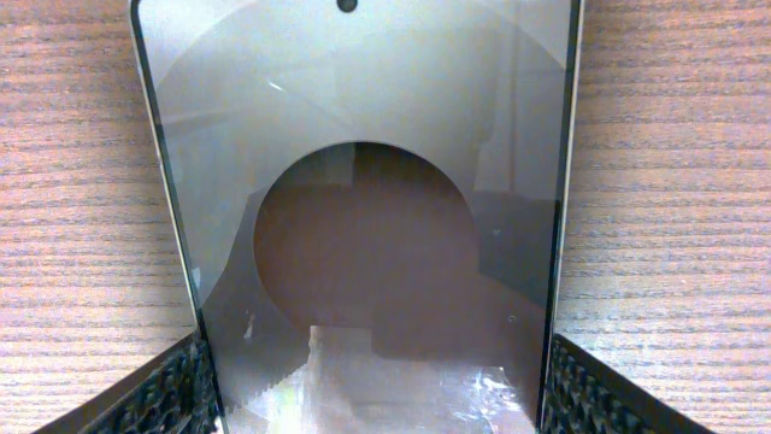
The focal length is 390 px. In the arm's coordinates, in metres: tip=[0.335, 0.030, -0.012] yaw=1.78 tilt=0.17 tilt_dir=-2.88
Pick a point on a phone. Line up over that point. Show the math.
Phone: at (363, 119)
Where the gripper would land: (384, 355)
Offset right in the image ≈ -0.004 m
Offset up in the image ≈ 0.056 m
Image right, in the arm's axes = (cos(yaw), sin(yaw)) = (cos(1.78), sin(1.78)) = (-0.208, 0.978)
Image up, in the arm's axes = (-sin(yaw), cos(yaw)) = (-0.978, -0.208)
Move = offset right × image right + offset up × image up = -0.004 × (-0.208, 0.978) + 0.056 × (-0.978, -0.208) = (-0.054, -0.016) m
Goal = tip + move = (0.335, 0.030) + (-0.054, -0.016) = (0.281, 0.014) m
Length of the move = √((-0.054)² + (-0.016)²) = 0.056 m
Already lined up (within 0.02 m)? 0.056 ≥ 0.02, so no
